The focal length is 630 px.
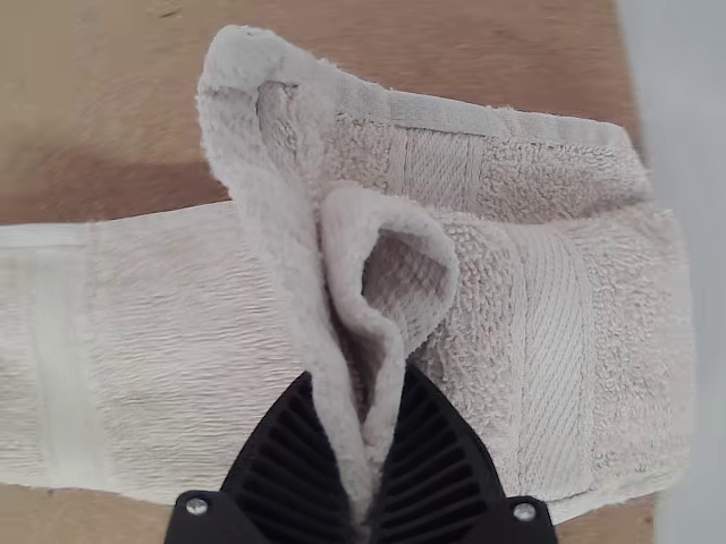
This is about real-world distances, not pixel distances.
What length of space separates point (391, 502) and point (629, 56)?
188 millimetres

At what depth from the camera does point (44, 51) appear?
0.734 feet

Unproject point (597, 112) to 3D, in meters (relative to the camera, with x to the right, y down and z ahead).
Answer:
(0.081, -0.062, 0.204)

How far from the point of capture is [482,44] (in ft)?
0.680

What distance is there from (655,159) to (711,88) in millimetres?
48

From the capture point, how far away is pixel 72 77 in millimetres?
220

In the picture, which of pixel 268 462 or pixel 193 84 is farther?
pixel 193 84

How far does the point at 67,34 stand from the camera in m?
0.223

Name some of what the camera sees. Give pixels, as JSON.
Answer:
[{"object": "towel", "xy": [159, 329]}]

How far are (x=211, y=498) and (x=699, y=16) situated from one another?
25.2 centimetres

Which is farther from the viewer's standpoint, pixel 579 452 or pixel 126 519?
pixel 126 519

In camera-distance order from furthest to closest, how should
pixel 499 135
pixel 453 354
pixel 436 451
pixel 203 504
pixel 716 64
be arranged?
pixel 716 64 → pixel 499 135 → pixel 453 354 → pixel 436 451 → pixel 203 504

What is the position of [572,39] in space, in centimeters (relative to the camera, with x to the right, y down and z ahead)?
(7.5, -9.3, 20.6)

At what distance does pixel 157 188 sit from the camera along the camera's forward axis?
0.210 m

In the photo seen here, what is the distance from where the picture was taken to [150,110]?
214 millimetres

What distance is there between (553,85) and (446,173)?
6.3 cm

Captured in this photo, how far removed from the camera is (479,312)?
160 mm

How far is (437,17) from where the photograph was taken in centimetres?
20.9
